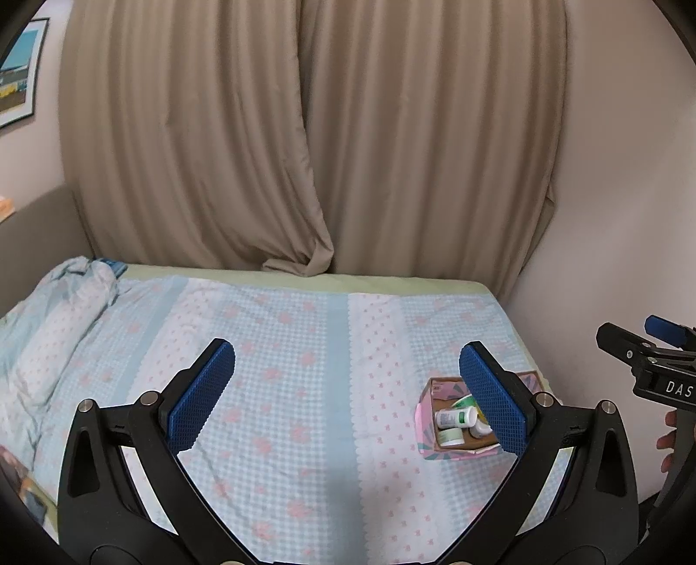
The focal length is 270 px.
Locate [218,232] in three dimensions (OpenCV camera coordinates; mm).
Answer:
(-525, -147, 999)

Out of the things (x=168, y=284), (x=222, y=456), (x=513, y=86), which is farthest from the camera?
(x=168, y=284)

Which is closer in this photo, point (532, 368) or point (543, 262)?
point (532, 368)

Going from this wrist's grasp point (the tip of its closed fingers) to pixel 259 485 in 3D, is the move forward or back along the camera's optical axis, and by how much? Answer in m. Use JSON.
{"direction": "forward", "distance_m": 0.217}

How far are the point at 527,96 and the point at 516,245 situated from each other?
579 millimetres

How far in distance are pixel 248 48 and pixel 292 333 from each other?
0.880 m

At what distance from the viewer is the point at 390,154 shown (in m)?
0.807

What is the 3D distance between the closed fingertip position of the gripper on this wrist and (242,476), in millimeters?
463

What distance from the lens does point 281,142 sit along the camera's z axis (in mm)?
760

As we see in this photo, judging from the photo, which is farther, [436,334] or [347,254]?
[347,254]

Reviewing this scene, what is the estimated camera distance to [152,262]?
40.26 inches

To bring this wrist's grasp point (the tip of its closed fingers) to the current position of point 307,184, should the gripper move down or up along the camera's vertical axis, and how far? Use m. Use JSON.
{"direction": "up", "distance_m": 0.298}

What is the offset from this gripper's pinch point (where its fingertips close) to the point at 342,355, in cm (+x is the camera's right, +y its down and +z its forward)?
(-1.2, 18.5, 52.0)

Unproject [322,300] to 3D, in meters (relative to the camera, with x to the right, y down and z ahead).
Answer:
(-0.076, 0.101, 0.820)

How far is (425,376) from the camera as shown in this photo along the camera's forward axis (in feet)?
1.973

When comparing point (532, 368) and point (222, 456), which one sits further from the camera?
point (532, 368)

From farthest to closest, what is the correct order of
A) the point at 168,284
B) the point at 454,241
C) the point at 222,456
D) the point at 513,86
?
1. the point at 454,241
2. the point at 168,284
3. the point at 513,86
4. the point at 222,456

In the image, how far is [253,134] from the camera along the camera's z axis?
74.4 centimetres

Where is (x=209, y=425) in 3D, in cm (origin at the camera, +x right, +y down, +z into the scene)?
(-28.8, 33.0, 43.5)

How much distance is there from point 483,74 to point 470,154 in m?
0.283

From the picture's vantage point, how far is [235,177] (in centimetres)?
83.2

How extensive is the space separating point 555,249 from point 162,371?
4.265 feet

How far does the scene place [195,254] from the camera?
3.244 ft

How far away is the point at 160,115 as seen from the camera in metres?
0.679

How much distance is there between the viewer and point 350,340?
696mm

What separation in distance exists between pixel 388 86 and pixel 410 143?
198 millimetres

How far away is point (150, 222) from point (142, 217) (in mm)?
64
